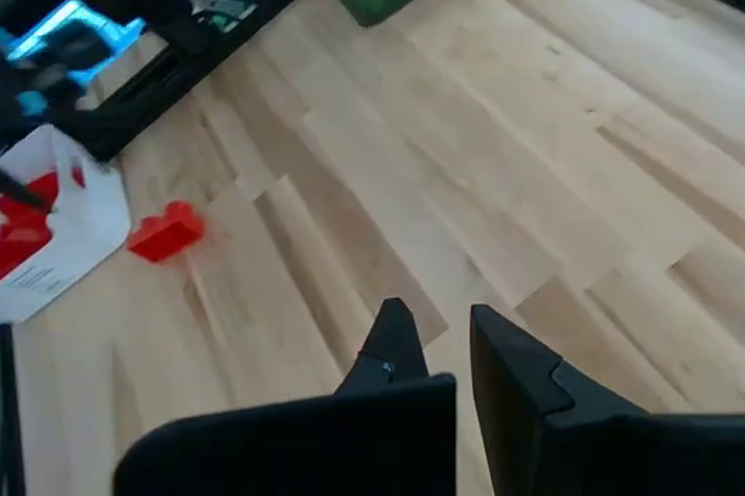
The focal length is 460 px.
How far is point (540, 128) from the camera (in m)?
0.367
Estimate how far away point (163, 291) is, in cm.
44.7
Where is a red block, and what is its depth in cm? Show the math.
Position in the image: (166, 233)
Endpoints: (135, 252), (195, 213)
Size in pixels = √((195 − 135)² + (252 − 213)²) = 72 px
True size ≈ 7.0 cm
Depth = focal length × true size ÷ size in pixels = 460 × 7.0 ÷ 72 = 44.7 cm
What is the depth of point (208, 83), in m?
0.551
